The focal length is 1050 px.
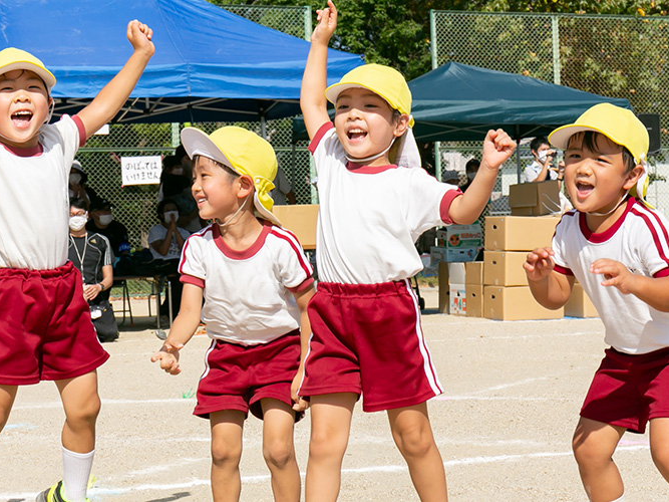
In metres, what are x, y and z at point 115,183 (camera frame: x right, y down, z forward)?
(-3.63, -1.12, 17.30)

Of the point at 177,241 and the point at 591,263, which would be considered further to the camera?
the point at 177,241

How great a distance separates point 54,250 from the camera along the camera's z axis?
4.19 m

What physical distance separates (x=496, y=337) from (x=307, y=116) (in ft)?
22.6

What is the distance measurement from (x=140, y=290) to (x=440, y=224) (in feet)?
47.3

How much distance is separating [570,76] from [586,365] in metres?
11.5

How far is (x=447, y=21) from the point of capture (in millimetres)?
18027

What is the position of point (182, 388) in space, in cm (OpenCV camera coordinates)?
(-116, 104, 794)

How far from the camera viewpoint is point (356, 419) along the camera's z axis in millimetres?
6625

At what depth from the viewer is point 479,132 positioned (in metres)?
16.0

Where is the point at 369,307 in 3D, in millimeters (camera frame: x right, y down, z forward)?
(128, 207, 3840)

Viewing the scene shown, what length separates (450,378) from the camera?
324 inches

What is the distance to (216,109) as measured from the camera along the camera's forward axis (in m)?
15.0

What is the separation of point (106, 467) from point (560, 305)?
254 cm

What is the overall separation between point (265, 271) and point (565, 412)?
10.6ft

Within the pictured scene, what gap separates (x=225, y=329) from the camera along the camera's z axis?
4171 millimetres

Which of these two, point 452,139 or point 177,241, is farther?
point 452,139

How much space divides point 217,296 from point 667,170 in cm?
1728

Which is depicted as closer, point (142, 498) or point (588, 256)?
point (588, 256)

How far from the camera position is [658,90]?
64.2 feet

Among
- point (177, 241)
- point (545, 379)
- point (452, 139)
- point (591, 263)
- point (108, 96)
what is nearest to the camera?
point (591, 263)

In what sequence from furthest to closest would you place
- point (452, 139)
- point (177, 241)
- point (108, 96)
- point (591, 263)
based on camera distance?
point (452, 139) > point (177, 241) > point (108, 96) > point (591, 263)

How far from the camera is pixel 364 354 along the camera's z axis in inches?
152
